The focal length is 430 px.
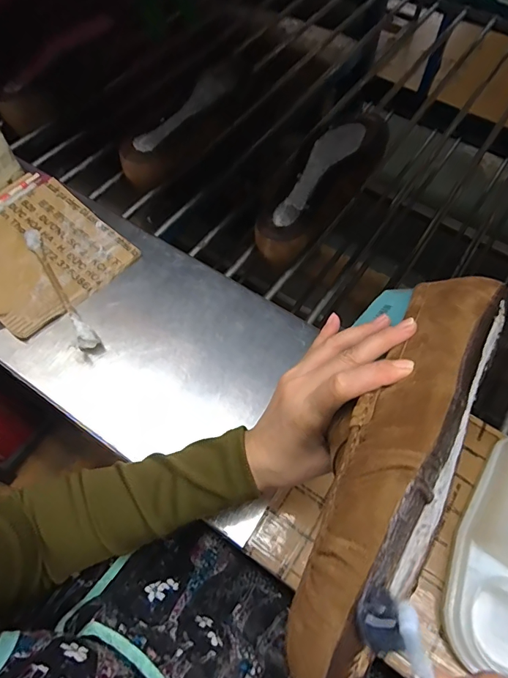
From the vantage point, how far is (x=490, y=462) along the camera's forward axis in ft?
1.337

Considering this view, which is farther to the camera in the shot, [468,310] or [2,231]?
[2,231]

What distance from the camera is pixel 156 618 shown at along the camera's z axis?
361mm

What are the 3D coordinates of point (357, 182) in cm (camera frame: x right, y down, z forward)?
(14.8, -22.4, 61.7)

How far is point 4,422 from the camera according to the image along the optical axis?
1073 millimetres

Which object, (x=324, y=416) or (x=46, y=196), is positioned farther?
(x=46, y=196)

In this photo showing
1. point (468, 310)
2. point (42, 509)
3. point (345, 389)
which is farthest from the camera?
point (42, 509)

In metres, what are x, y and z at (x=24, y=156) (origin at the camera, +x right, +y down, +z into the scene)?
(-0.380, -0.302, 0.713)

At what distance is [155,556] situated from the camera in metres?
0.403

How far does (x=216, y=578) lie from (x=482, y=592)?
0.729 feet

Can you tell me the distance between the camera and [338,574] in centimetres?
18.6

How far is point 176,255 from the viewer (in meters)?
0.553

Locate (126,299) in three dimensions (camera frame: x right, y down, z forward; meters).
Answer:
(-0.152, -0.048, 0.514)

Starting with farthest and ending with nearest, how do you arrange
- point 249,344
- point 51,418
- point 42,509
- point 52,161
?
point 51,418, point 52,161, point 249,344, point 42,509

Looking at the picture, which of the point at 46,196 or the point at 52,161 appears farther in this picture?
the point at 52,161

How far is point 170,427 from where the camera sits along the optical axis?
1.435ft

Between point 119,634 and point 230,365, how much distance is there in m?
0.255

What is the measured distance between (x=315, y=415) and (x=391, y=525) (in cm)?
9.1

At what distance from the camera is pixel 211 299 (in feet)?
1.691

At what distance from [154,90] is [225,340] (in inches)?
22.38

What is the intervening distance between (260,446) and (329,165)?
44.1cm

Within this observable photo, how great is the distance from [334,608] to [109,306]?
415 millimetres

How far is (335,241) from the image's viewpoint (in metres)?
0.947
